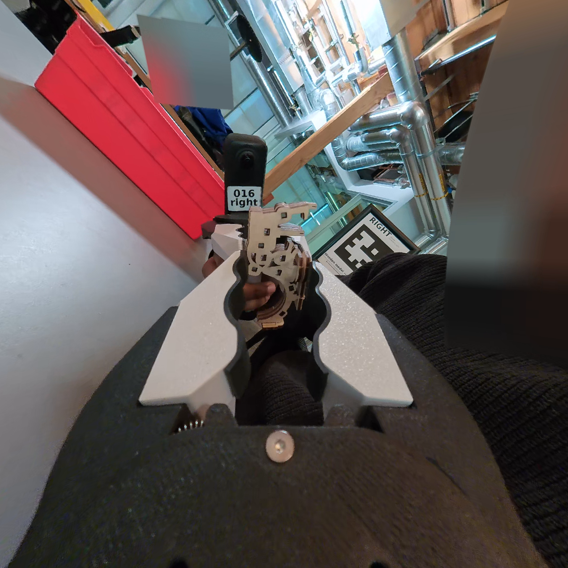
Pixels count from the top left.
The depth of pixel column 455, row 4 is 2.20 metres.
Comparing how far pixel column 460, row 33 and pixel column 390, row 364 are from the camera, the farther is pixel column 460, row 33.
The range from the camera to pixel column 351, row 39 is 2.30 metres.
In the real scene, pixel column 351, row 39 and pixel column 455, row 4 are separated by 0.96 metres, point to point.
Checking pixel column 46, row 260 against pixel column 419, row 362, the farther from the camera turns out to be pixel column 46, row 260.
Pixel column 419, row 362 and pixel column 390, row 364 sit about 0.01 metres from each other.
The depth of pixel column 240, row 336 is 0.08 metres.
